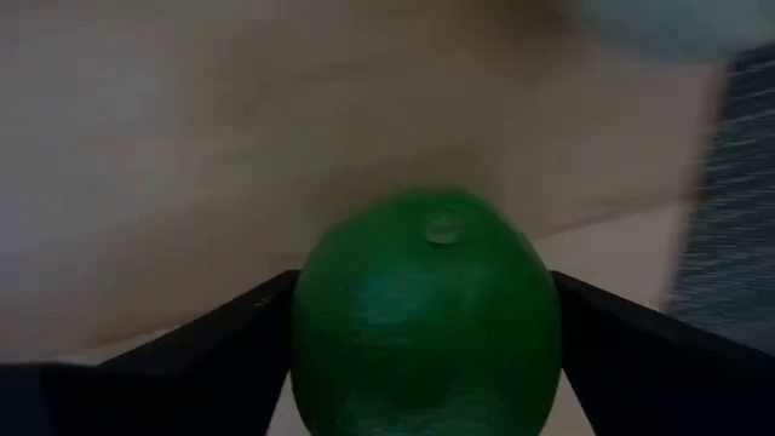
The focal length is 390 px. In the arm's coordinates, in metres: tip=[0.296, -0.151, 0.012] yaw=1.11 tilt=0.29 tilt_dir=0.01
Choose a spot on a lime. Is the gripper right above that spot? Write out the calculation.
Lime: pixel (426, 319)
Going straight down, the gripper lands at: (426, 290)
Error right in the image ≈ -0.007 m
Error up in the image ≈ 0.020 m (measured in the arm's xy plane; from this camera angle, the point appears below the landing spot)
Image right, in the arm's axes = (cos(yaw), sin(yaw)) = (cos(1.11), sin(1.11)) = (0.445, 0.896)
Image up, in the arm's axes = (-sin(yaw), cos(yaw)) = (-0.896, 0.445)
Move = error right × image right + error up × image up = -0.007 × (0.445, 0.896) + 0.020 × (-0.896, 0.445) = (-0.021, 0.003) m
New position = tip + move = (0.296, -0.151) + (-0.021, 0.003) = (0.275, -0.148) m
Length of the move = √((-0.021)² + 0.003²) = 0.021 m
Lined up (within 0.02 m)? 0.021 ≥ 0.02, so no
